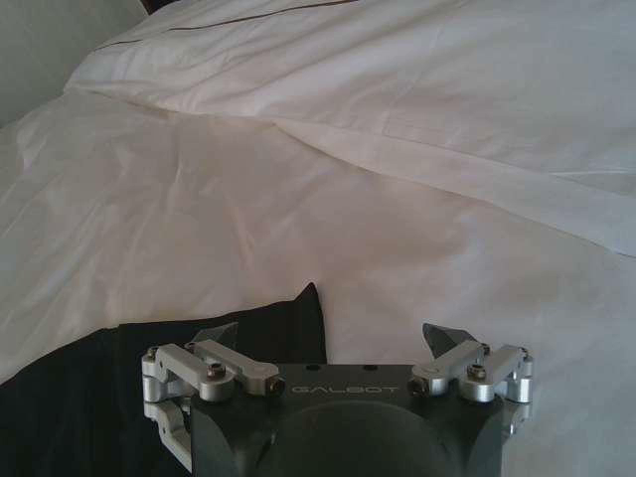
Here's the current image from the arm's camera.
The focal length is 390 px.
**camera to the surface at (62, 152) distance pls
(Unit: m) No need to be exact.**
0.68m

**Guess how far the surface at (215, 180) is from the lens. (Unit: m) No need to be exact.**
0.40m

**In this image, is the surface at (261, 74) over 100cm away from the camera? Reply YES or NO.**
NO

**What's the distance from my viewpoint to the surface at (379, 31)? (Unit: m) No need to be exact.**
0.37m

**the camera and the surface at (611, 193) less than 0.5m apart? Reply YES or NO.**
YES

